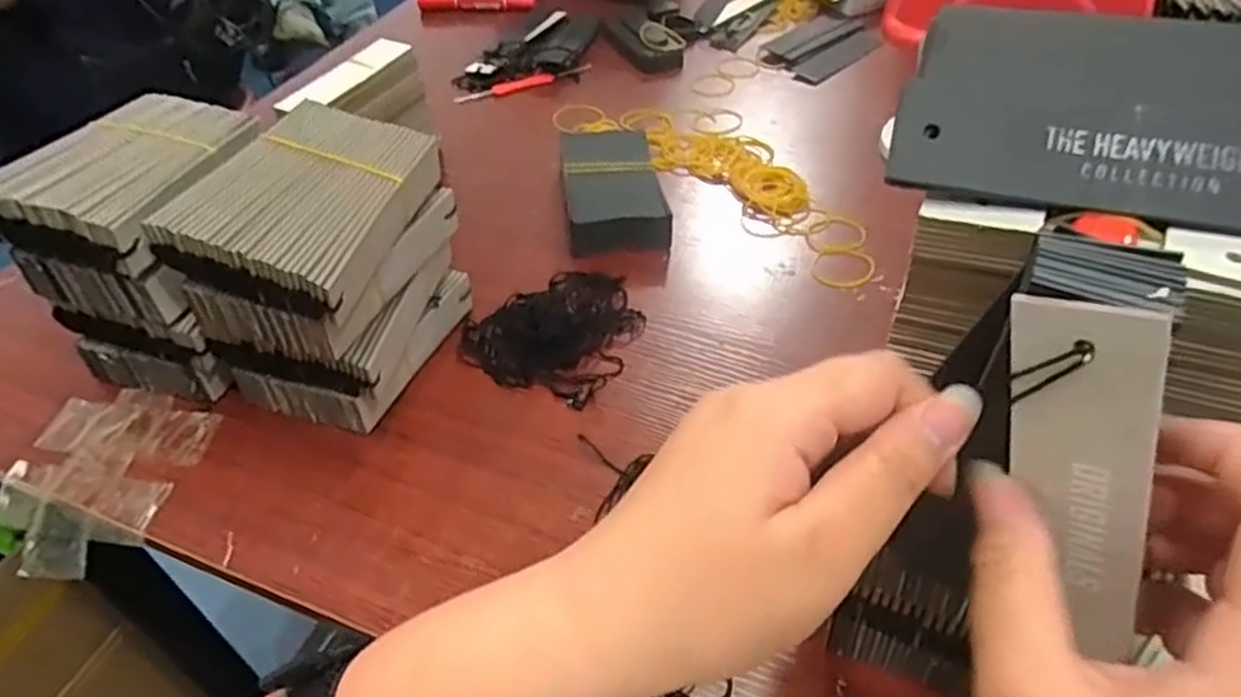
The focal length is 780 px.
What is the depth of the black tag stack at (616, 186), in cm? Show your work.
Opposite edges: (616, 130), (616, 250)
Real size ~ 9.7 cm
Size in the image = 250 - 130 = 120 px
Depth = focal length * real size / size in the image = 780 * 9.7 / 120 = 63.0 cm
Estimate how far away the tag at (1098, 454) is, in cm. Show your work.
Opposite edges: (1124, 307), (1084, 655)
Real size ~ 9.0 cm
Size in the image = sqrt((1124 - 1084)**2 + (655 - 307)**2) = 350 px
Depth = focal length * real size / size in the image = 780 * 9.0 / 350 = 20.1 cm
